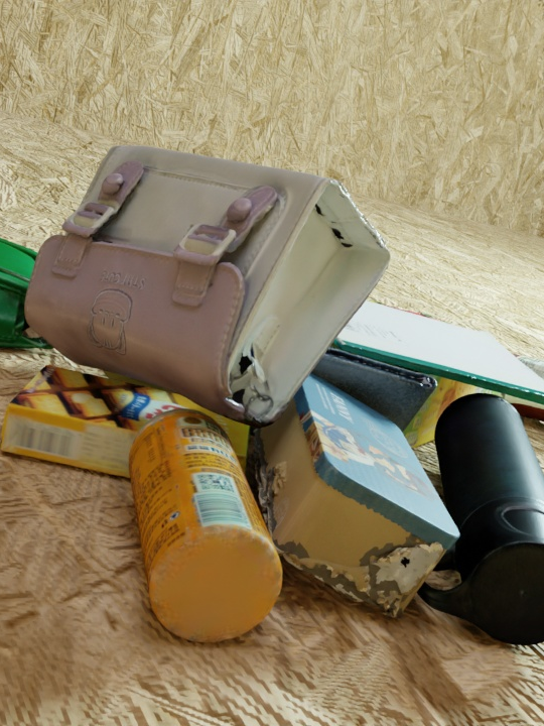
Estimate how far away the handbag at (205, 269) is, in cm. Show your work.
Opposite edges: (64, 221), (348, 322)
Real size ≈ 18.4 cm
Apparent size = √((348 − 64)² + (322 − 221)²) = 301 px
Focal length ≈ 920 px
Depth = focal length × real size / apparent size = 920 × 18.4 / 301 = 56.2 cm
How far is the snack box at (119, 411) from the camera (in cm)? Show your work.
Opposite edges: (7, 406), (244, 456)
Real size ≈ 15.1 cm
Apparent size = √((244 − 7)² + (456 − 406)²) = 242 px
Depth = focal length × real size / apparent size = 920 × 15.1 / 242 = 57.4 cm
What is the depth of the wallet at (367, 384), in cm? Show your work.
Opposite edges: (327, 350), (421, 406)
Real size ≈ 7.4 cm
Apparent size = √((421 − 327)² + (406 − 350)²) = 109 px
Depth = focal length × real size / apparent size = 920 × 7.4 / 109 = 62.5 cm
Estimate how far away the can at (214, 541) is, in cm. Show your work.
Opposite edges: (185, 409), (222, 642)
Real size ≈ 11.7 cm
Apparent size = √((222 − 185)² + (642 − 409)²) = 236 px
Depth = focal length × real size / apparent size = 920 × 11.7 / 236 = 45.6 cm
